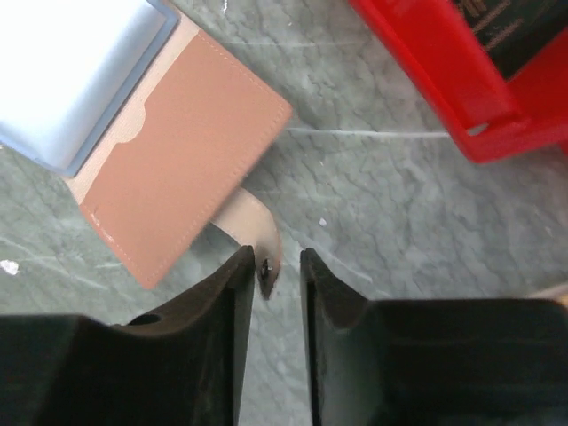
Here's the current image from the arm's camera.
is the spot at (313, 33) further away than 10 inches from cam no
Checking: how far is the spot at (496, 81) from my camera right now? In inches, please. 5.1
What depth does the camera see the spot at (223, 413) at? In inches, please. 3.3
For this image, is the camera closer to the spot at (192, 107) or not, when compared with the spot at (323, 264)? no
